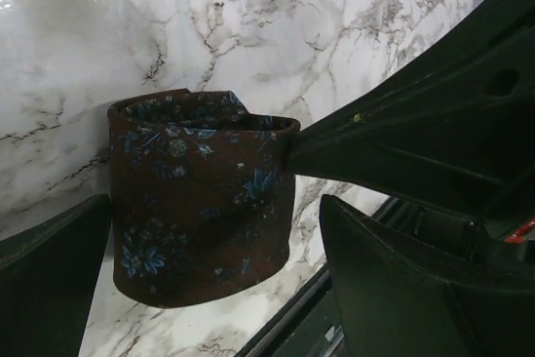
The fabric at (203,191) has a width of 3 in.
